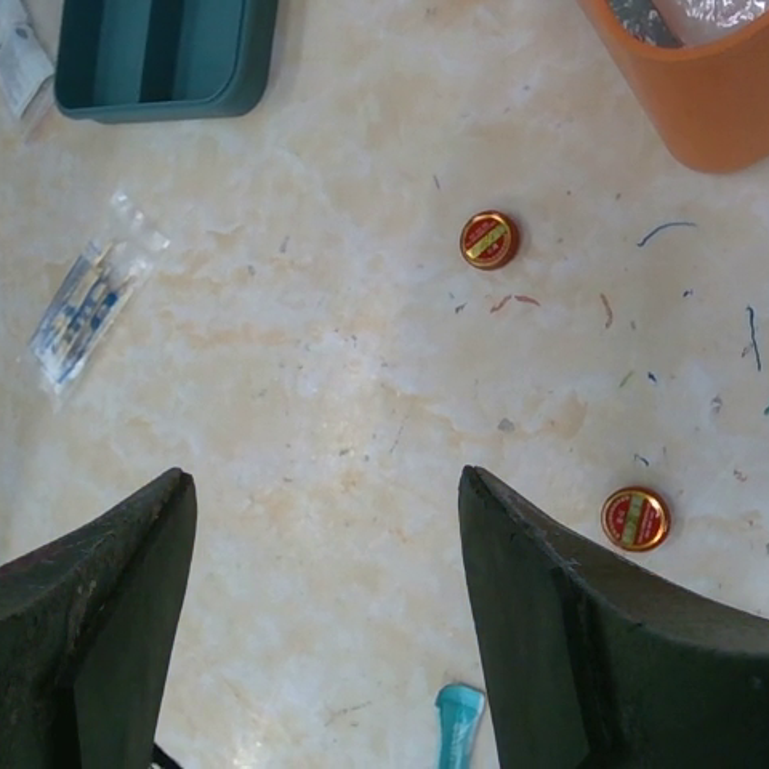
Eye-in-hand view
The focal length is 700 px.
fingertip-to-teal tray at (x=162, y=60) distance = 35 centimeters
